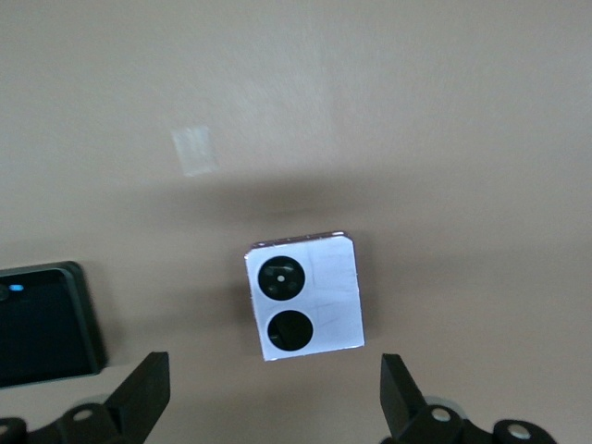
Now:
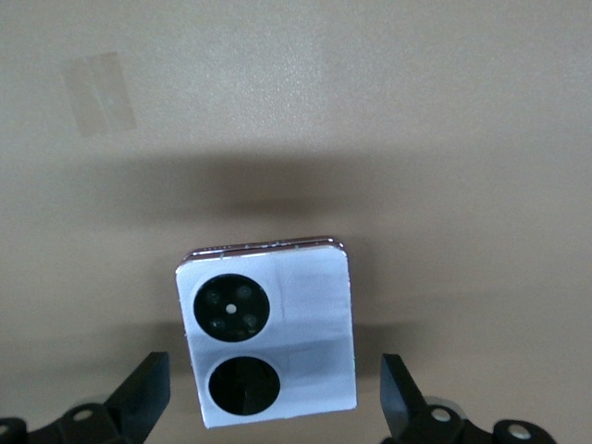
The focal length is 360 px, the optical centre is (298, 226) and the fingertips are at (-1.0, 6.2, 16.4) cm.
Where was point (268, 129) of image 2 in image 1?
[299, 163]
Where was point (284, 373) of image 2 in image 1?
[315, 321]
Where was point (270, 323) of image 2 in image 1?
[305, 288]
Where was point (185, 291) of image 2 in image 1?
[252, 268]
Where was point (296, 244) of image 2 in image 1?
[320, 236]
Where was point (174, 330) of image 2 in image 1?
[241, 295]
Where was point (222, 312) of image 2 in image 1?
[275, 280]
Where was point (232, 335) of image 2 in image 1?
[281, 296]
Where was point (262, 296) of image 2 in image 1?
[300, 270]
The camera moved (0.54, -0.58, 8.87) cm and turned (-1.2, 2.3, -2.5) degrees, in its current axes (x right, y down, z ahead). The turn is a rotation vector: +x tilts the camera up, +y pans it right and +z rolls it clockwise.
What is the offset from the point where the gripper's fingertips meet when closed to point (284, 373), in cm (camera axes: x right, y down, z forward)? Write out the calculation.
In image 1: (315, 321)
Lens distortion: small
Corrected for the turn = (315, 321) rotated by (1.2, -2.3, 2.5) degrees = (297, 313)
Parallax in y = 313 - 373 = -60 px
Pixels from centre = 313 - 226 = 87 px
Depth = (focal length × move down - pixels from centre × move ahead) / parallax = (360 × (-0.58) - 87 × 8.87) / (-60) = (-208.8 - 771.69) / (-60) = -980.49 / (-60) = 16.3 cm
Right of the camera = (x - centre x) × depth / focal length = (284 - 298) × 16.3 / 360 = -0.6 cm
Down from the camera = (y - centre y) × depth / focal length = (373 - 226) × 16.3 / 360 = 6.7 cm
Offset = (right, down, depth) - fingertips = (-0.6, 6.7, 16.3) - (-1.0, 6.2, 16.4) = (0.4, 0.5, -0.1) cm
Would the fingertips close on that exact spot? yes
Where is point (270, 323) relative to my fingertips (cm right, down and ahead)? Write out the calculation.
In image 1: (305, 288)
Lens distortion: small
Corrected for the turn = (305, 288) rotated by (1.2, -2.3, 2.5) degrees = (288, 280)
Parallax in y = 280 - 323 = -43 px
Pixels from centre = 280 - 226 = 54 px
Depth = (focal length × move down - pixels from centre × move ahead) / parallax = (360 × (-0.58) - 54 × 8.87) / (-43) = (-208.8 - 478.98) / (-43) = -687.78 / (-43) = 16.0 cm
Right of the camera = (x - centre x) × depth / focal length = (270 - 298) × 16.0 / 360 = -1.2 cm
Down from the camera = (y - centre y) × depth / focal length = (323 - 226) × 16.0 / 360 = 4.3 cm
Offset = (right, down, depth) - fingertips = (-1.2, 4.3, 16.0) - (-1.0, 6.2, 16.4) = (-0.2, -1.9, -0.4) cm
Would the fingertips close on that exact spot? no
